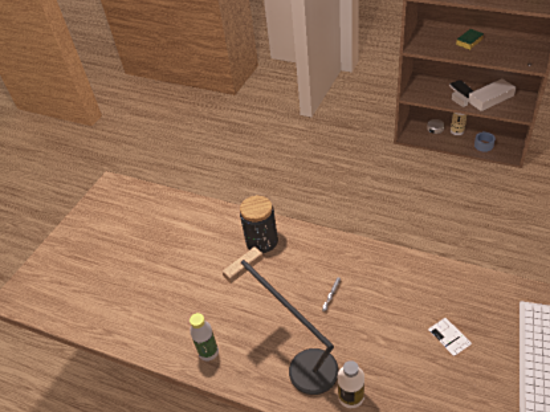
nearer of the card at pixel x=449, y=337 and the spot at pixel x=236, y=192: the card at pixel x=449, y=337
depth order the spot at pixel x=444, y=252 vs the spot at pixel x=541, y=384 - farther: the spot at pixel x=444, y=252
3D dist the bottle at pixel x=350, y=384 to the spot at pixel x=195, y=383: 0.36 m
